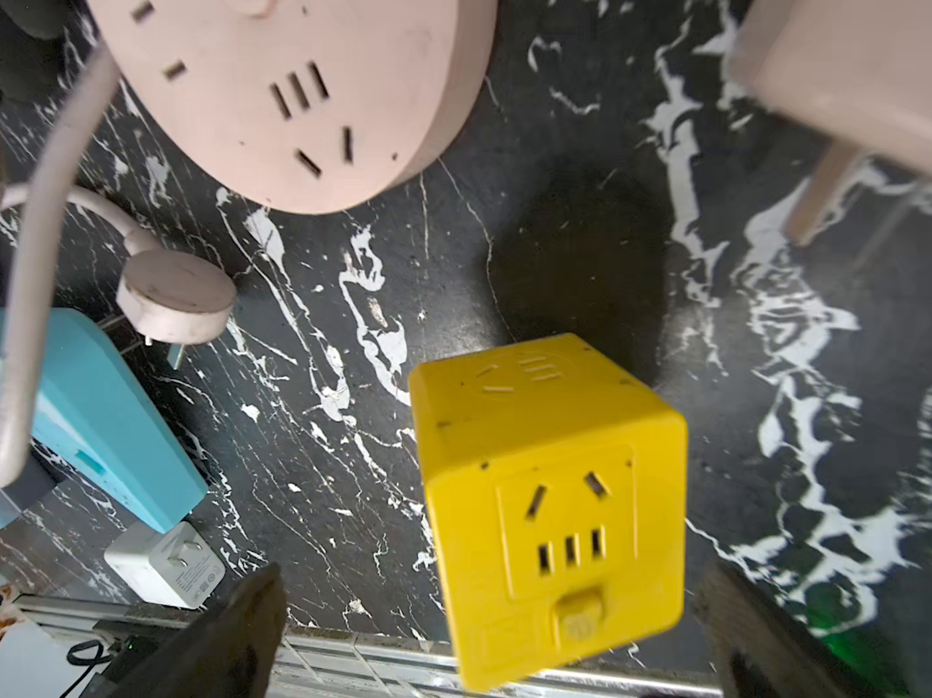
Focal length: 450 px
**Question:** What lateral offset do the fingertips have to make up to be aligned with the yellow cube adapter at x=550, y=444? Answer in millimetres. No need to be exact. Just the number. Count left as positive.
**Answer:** -11

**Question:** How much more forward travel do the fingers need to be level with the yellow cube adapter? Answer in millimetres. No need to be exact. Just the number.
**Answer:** 11

